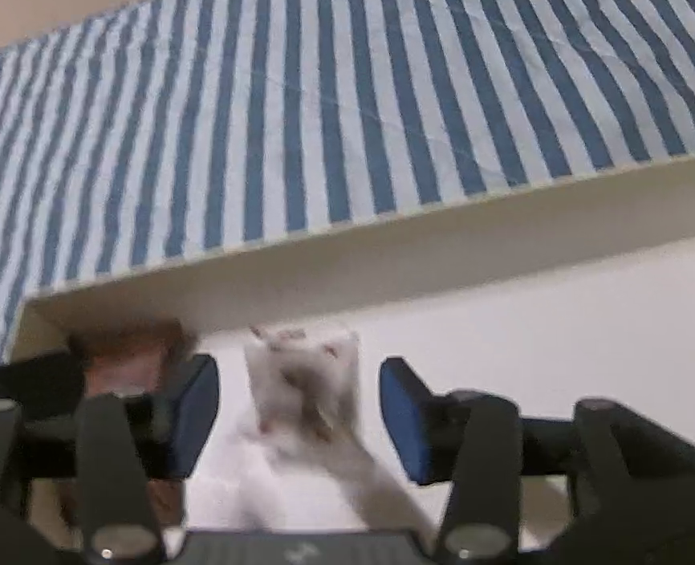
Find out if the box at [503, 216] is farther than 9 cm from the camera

Yes

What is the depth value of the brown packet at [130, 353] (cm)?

24.2 cm

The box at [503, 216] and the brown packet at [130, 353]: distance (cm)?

16.3 cm

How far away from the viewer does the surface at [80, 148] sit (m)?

0.344 m

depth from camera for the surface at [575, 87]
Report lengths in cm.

27.8 cm

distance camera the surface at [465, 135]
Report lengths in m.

0.281 m

